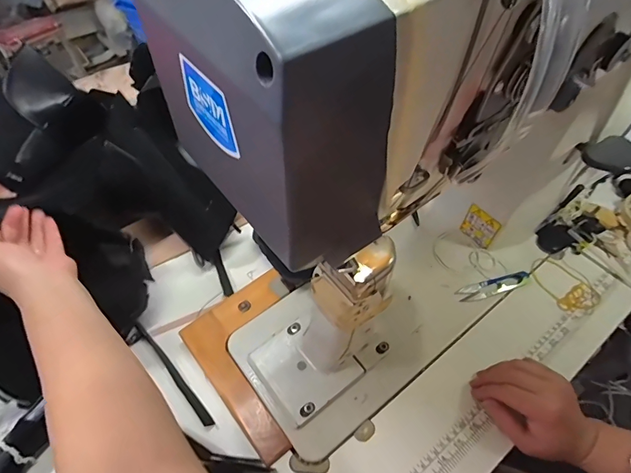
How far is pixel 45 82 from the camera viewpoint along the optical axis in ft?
1.924

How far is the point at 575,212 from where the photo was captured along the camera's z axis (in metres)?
0.598

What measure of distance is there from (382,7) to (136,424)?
1.081 feet

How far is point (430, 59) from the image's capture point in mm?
159

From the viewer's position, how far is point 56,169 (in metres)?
0.616

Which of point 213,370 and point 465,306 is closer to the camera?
point 213,370

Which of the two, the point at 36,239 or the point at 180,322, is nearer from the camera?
the point at 36,239

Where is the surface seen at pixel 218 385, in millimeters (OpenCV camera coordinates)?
(-111, 170, 459)

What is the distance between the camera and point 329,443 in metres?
0.426

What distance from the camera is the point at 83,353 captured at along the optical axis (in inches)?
13.35

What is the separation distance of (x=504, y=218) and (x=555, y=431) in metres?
0.263

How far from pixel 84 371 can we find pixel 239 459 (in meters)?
0.182

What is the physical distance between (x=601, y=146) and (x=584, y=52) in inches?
8.37

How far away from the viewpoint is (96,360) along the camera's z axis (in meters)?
0.339

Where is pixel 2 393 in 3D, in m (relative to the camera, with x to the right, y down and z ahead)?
(-0.343, 0.172, 0.440)

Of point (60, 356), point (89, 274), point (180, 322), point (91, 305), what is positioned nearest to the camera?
point (60, 356)

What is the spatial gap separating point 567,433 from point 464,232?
0.917 feet

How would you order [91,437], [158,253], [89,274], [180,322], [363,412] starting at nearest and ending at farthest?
[91,437], [363,412], [89,274], [180,322], [158,253]

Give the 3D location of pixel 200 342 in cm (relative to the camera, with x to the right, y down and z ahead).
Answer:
(-14.2, 13.0, 49.3)

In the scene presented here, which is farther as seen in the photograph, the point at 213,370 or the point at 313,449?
the point at 213,370

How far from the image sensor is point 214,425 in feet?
1.469

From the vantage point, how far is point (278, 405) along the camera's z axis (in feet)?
1.469
